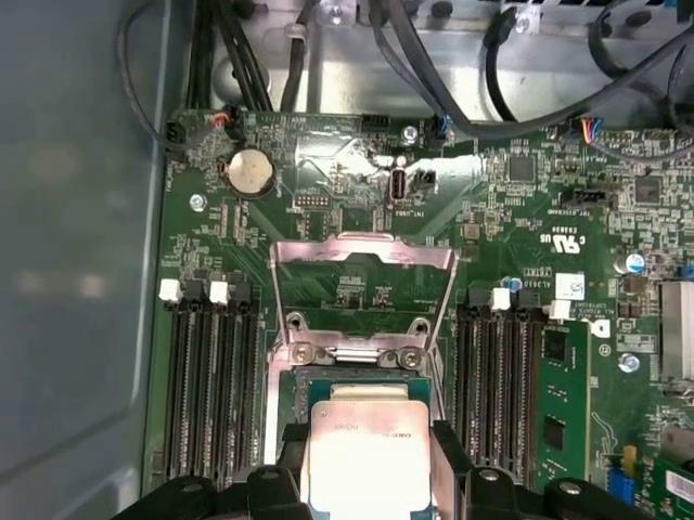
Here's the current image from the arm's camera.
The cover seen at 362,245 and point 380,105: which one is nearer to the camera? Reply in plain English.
The cover seen at 362,245.
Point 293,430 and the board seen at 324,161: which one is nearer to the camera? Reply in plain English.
Point 293,430.
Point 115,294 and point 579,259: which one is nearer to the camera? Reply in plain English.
Point 115,294.
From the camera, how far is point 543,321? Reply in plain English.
Close to 0.180 metres.
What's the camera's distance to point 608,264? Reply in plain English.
About 0.192 metres from the camera.
